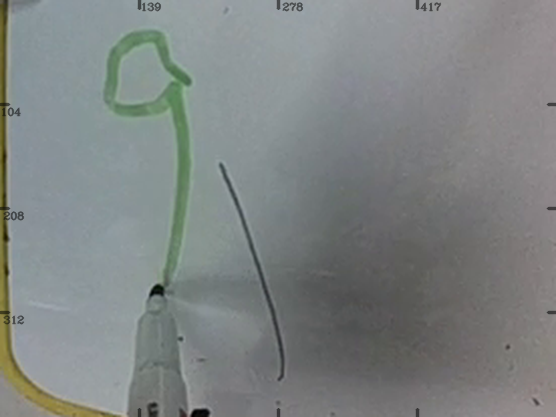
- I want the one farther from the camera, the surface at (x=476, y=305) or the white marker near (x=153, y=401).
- The surface at (x=476, y=305)
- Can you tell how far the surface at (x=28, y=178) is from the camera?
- 0.139m
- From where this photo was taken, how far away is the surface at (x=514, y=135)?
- 0.123m
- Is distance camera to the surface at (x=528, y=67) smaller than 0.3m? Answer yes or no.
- Yes
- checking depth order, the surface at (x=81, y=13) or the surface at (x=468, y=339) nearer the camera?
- The surface at (x=81, y=13)
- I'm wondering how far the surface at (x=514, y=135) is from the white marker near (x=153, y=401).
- 0.078m
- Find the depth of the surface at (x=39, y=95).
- 0.129m
